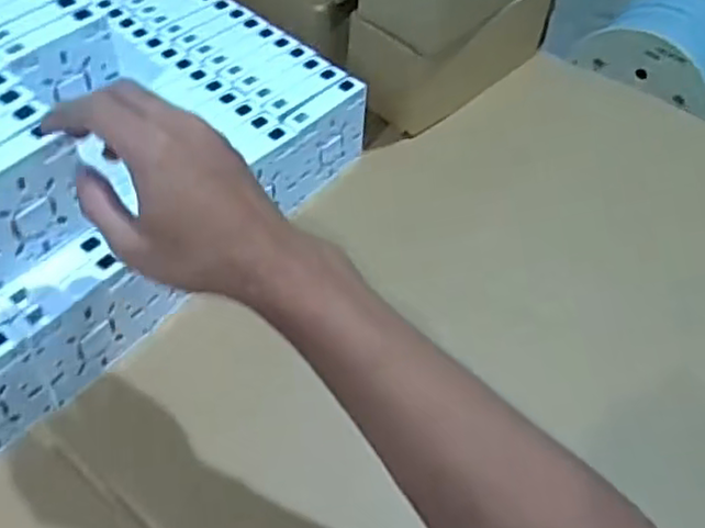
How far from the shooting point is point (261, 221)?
361 millimetres

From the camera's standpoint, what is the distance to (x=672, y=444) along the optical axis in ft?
2.025

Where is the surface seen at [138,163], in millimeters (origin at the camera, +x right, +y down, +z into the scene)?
(-103, -49, 356)

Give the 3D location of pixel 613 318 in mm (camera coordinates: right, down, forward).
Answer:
(223, 46, 661)

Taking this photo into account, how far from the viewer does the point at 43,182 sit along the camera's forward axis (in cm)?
47.4

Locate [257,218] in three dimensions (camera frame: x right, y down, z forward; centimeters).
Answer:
(-4.6, -2.2, 36.1)

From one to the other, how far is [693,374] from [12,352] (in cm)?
50.2

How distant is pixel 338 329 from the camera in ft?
1.169

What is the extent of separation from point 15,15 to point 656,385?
0.582m

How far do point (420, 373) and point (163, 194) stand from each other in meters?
0.148

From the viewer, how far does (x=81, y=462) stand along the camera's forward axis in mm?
517

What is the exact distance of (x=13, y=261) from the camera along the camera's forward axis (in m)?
0.490

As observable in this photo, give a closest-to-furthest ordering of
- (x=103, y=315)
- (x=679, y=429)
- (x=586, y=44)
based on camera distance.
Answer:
(x=103, y=315)
(x=679, y=429)
(x=586, y=44)

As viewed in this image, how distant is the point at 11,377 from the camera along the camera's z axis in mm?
483

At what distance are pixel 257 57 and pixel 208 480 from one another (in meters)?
0.372

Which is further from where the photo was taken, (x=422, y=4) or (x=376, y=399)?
(x=422, y=4)

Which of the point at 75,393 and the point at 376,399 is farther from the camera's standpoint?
the point at 75,393

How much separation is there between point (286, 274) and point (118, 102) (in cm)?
12.3

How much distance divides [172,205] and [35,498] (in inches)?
10.10

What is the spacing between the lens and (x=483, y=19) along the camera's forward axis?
2.245ft

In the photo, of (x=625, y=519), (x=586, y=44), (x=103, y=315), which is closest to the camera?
(x=625, y=519)

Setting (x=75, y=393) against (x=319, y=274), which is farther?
(x=75, y=393)

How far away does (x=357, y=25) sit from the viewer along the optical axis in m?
0.723
